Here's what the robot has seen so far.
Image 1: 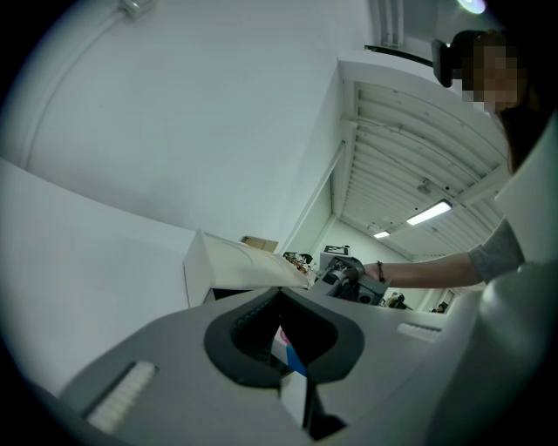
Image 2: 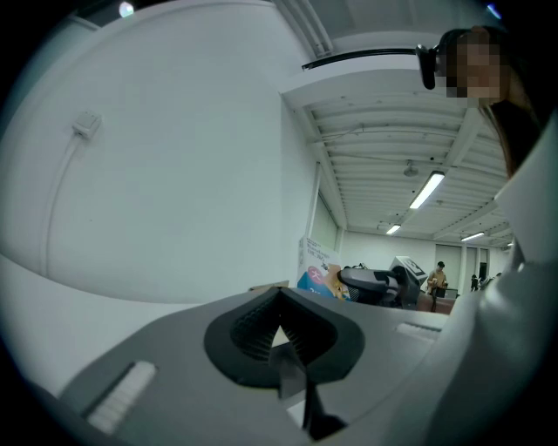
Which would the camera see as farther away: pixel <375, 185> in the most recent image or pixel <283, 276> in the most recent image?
pixel <375, 185> in the most recent image

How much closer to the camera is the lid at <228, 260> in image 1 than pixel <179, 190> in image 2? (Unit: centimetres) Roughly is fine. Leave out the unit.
26

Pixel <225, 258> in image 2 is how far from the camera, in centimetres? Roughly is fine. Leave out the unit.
70

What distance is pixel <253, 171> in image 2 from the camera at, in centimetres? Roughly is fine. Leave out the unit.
82

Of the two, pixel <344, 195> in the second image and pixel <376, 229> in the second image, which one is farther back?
pixel <376, 229> in the second image

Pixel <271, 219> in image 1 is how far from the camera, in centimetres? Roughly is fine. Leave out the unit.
110

